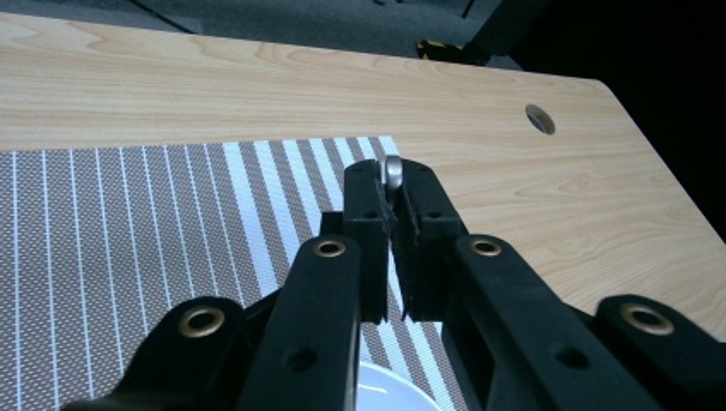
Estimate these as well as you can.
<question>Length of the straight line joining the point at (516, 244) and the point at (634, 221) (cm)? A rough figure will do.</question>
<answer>approx 22 centimetres</answer>
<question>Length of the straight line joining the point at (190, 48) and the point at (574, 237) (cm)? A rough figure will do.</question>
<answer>approx 41 centimetres</answer>
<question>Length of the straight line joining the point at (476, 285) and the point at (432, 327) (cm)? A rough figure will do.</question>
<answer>approx 22 centimetres</answer>
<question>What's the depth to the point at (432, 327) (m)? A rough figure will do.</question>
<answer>I'd say 0.27 metres.</answer>
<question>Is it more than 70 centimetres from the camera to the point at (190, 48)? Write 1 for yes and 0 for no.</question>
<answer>0</answer>
